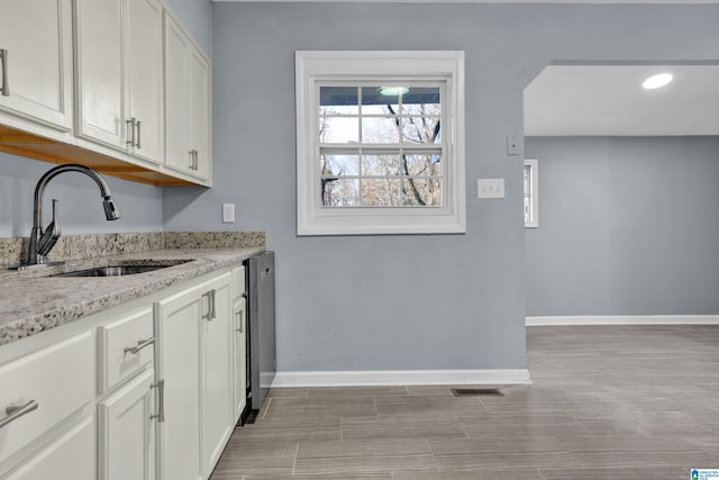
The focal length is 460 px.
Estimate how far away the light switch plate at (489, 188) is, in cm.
291.4
